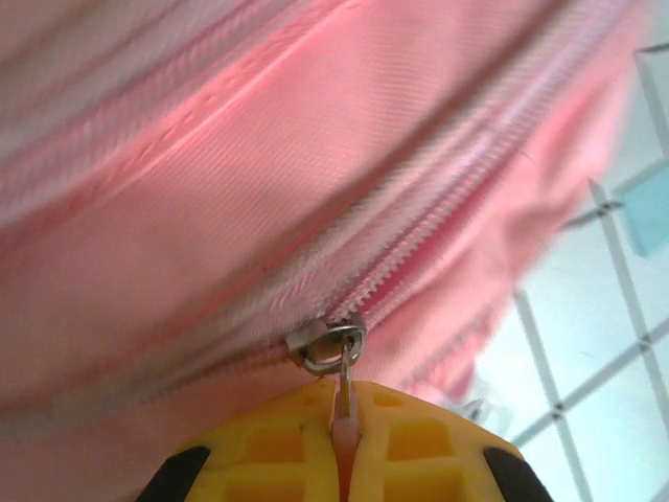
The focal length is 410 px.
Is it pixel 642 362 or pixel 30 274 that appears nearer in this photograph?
pixel 30 274

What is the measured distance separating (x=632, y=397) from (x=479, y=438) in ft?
0.95

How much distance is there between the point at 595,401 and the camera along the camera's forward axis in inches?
10.39

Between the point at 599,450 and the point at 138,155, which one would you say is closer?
the point at 138,155

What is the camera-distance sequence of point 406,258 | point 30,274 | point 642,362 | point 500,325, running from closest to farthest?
point 30,274
point 406,258
point 500,325
point 642,362

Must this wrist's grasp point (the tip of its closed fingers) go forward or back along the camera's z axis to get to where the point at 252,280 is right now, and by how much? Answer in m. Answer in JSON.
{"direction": "forward", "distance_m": 0.077}

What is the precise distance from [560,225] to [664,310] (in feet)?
0.40

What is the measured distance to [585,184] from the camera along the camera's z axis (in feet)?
0.91

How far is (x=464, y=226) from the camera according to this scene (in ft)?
0.70

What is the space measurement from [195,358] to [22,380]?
57 millimetres

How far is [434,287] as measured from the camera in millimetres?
205

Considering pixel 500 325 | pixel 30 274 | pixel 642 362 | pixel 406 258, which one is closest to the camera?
pixel 30 274

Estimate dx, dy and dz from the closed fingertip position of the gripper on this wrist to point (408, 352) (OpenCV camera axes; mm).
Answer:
(34, 13, 102)

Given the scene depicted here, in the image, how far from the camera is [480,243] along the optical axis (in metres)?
0.22

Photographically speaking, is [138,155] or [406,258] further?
[406,258]

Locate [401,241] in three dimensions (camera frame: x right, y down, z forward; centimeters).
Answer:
(3.2, -0.6, 19.4)

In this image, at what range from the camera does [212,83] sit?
0.554ft

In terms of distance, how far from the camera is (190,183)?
0.16 meters

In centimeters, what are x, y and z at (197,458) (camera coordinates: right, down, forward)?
(-2.0, 3.0, 6.1)

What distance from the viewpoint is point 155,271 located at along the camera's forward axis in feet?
0.52

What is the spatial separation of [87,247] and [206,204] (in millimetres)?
46

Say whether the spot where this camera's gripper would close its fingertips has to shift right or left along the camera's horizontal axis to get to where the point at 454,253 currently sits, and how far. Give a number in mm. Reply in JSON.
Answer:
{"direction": "right", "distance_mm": 60}

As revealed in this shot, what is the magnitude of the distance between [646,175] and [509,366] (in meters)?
0.20

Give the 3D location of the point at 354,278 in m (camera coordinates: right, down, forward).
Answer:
(0.010, 0.011, 0.183)

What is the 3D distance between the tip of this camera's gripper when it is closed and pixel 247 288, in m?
0.09

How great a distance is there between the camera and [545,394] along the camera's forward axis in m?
0.25
